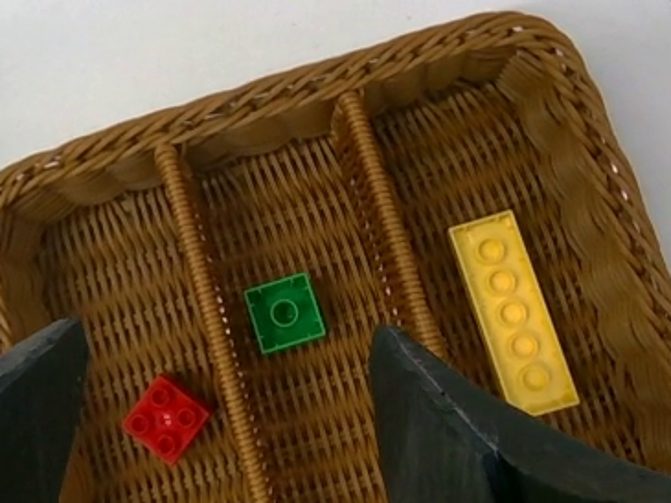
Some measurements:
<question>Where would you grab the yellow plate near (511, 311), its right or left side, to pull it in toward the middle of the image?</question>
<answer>Left.</answer>
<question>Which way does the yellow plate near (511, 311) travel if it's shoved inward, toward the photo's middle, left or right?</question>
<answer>Left.</answer>
